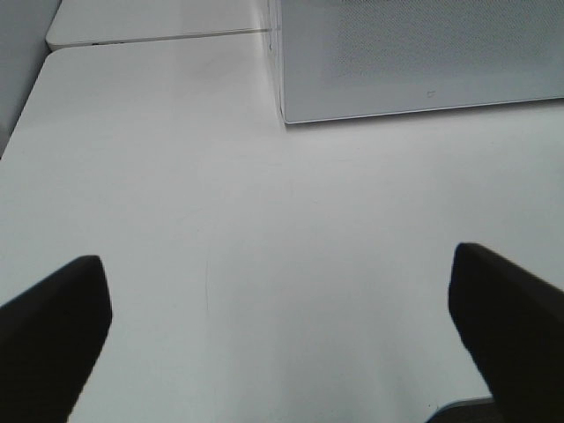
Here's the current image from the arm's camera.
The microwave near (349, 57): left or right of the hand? From the hand's current position, the microwave is to the right.
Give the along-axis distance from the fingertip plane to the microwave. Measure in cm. In the pointing direction, the distance still to close between the jaws and the microwave is 37.0 cm.
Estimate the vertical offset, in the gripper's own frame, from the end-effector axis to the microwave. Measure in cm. From the hand camera's perspective, the microwave is offset from the gripper centerline by 4.2 cm up.
